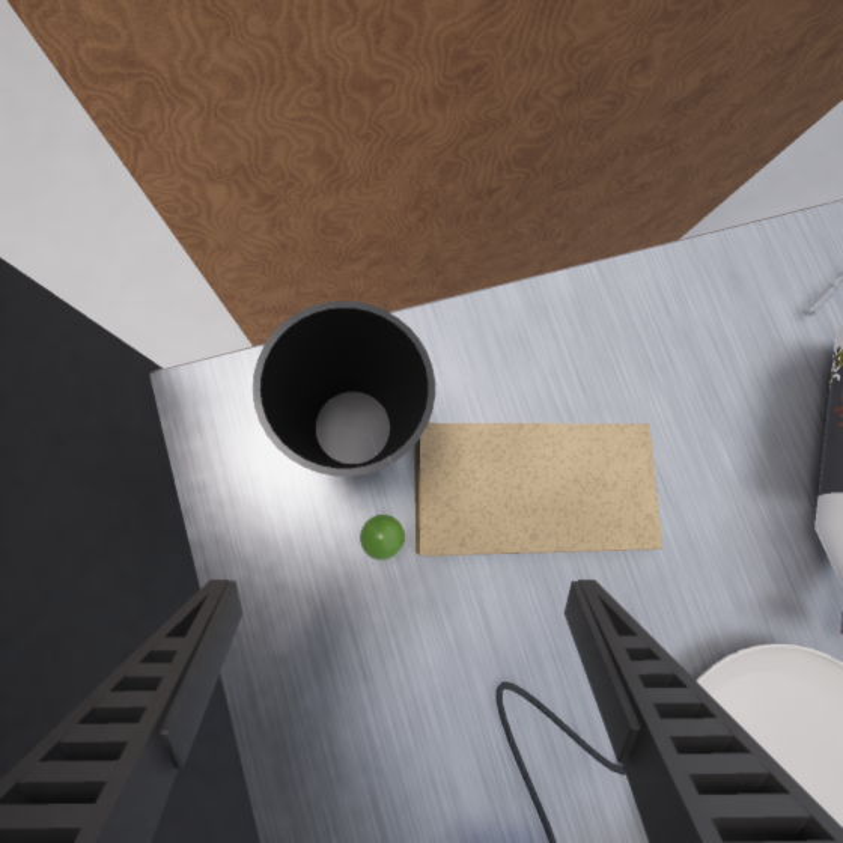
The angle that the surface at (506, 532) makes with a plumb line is 90 degrees.
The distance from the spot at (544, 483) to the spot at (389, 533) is 94 mm.
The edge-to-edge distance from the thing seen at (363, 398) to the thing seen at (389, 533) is 28 mm.
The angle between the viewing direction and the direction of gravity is 12 degrees.
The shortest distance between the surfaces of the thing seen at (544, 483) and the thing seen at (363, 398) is 10 mm.
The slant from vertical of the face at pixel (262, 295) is 0 degrees.
